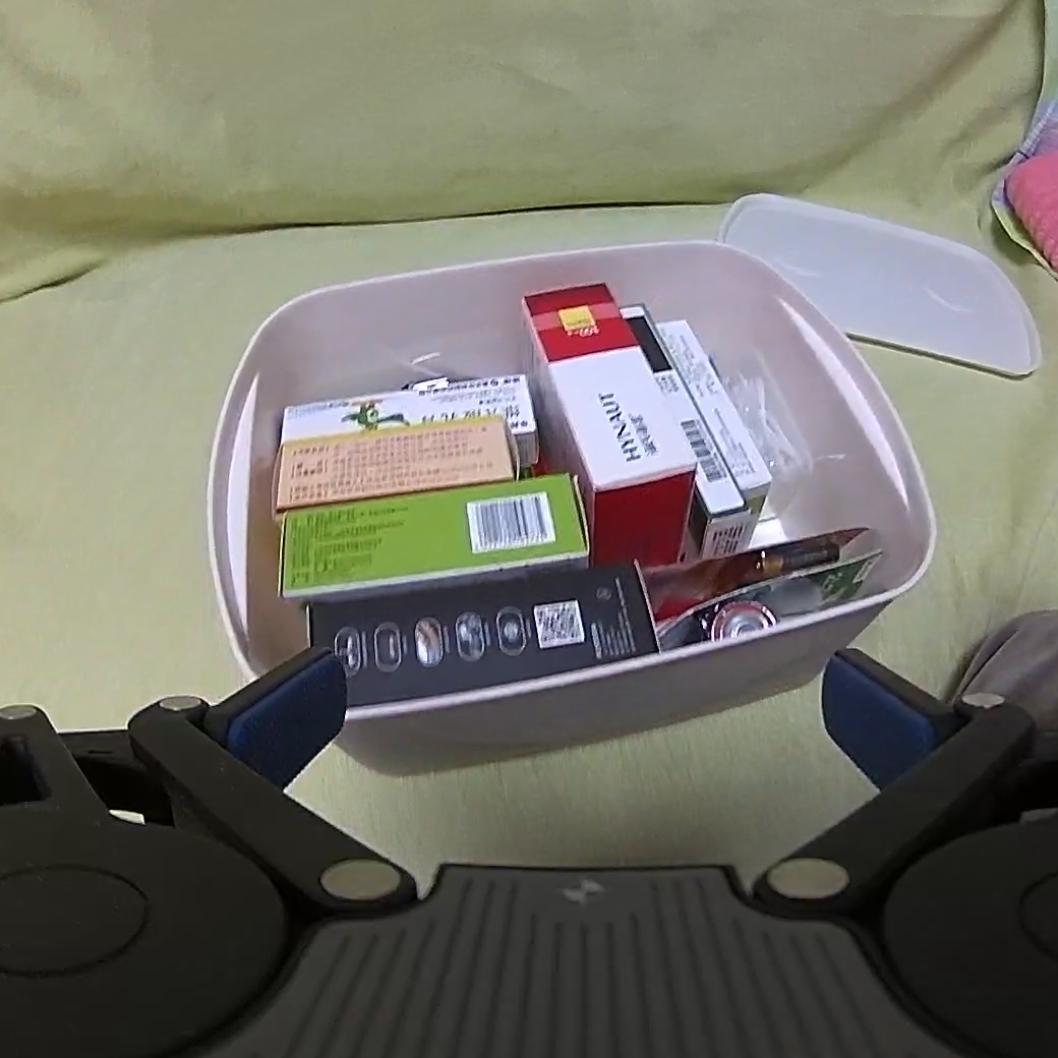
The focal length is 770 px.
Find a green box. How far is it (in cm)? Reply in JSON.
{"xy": [464, 529], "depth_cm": 29.3}
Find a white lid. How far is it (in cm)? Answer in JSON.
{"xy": [899, 286], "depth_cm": 60.9}
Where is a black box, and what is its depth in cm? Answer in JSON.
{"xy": [442, 640], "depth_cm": 26.5}
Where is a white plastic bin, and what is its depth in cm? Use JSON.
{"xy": [340, 341], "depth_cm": 38.2}
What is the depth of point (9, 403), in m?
0.503
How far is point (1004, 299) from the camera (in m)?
0.617
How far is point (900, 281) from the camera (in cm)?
61.6
